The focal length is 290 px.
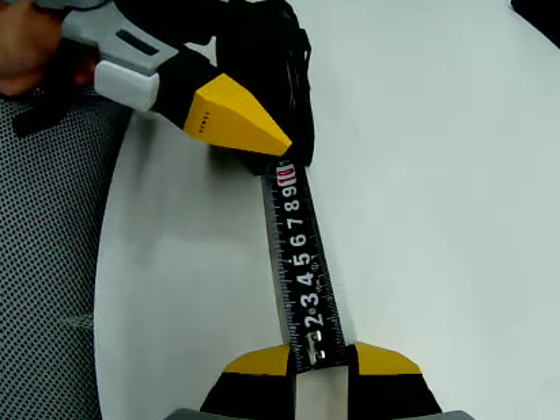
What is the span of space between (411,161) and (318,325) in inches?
4.68

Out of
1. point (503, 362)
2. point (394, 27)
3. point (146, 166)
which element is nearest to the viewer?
point (503, 362)

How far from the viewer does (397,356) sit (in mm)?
87

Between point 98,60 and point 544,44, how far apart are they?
482 millimetres

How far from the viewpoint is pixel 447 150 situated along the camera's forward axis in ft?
0.547

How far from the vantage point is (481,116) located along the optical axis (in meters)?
0.175

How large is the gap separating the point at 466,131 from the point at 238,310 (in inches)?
7.61

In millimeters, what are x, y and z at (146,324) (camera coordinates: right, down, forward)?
(-81, 67, 149)

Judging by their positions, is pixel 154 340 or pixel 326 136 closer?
pixel 154 340

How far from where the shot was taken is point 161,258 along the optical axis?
0.547ft

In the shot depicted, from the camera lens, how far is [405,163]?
16.8 cm

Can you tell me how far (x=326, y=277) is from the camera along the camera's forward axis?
118 millimetres

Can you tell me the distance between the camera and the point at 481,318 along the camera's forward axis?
0.389 feet

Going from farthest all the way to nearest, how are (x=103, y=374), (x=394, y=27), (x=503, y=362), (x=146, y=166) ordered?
1. (x=394, y=27)
2. (x=146, y=166)
3. (x=103, y=374)
4. (x=503, y=362)

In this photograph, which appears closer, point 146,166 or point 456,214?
point 456,214

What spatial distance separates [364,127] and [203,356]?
17.5cm

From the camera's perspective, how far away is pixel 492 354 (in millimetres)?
108

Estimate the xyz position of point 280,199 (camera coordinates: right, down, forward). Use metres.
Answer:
(0.000, -0.005, 0.146)

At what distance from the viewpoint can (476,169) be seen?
15.7 cm

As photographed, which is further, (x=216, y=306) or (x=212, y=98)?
(x=216, y=306)

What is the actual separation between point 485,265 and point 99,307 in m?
0.241

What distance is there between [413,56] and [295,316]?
0.238m

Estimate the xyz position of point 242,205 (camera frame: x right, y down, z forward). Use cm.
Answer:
(-2.3, -0.2, 17.3)
